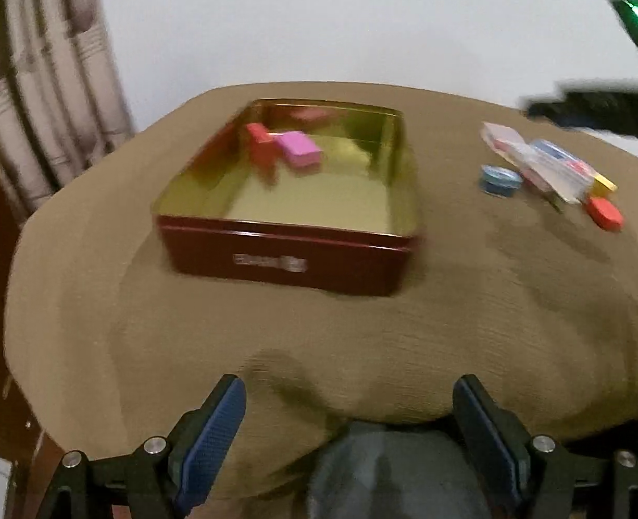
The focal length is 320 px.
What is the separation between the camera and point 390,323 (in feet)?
0.651

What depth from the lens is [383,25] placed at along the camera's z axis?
1.651ft

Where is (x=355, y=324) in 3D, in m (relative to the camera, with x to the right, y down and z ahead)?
(0.023, 0.041, 0.198)

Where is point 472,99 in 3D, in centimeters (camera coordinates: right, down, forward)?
(31.0, -34.7, 55.9)

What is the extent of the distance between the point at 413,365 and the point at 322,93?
1.781ft

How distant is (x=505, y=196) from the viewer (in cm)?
30.1

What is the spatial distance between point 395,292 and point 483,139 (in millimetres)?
344

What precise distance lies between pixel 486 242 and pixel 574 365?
5.05 inches

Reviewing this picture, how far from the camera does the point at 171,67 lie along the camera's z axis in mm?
641

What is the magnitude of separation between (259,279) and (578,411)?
0.802 feet

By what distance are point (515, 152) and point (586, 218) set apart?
120mm

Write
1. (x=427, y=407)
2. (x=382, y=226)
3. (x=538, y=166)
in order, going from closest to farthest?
(x=427, y=407)
(x=382, y=226)
(x=538, y=166)

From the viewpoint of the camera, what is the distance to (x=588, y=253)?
0.779 feet

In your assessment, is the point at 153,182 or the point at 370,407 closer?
the point at 370,407

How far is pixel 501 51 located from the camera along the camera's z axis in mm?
466

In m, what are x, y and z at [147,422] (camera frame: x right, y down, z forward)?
(-0.111, 0.098, 0.162)

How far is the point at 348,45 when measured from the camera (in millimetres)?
552

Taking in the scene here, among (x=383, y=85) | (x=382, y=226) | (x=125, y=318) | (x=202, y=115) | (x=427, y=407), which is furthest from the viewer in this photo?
(x=383, y=85)

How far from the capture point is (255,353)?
185mm

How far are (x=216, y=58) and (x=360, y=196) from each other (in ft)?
1.966

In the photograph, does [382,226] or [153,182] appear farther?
[153,182]

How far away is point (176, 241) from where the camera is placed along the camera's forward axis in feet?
0.668

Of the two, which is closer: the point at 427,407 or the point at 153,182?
the point at 427,407
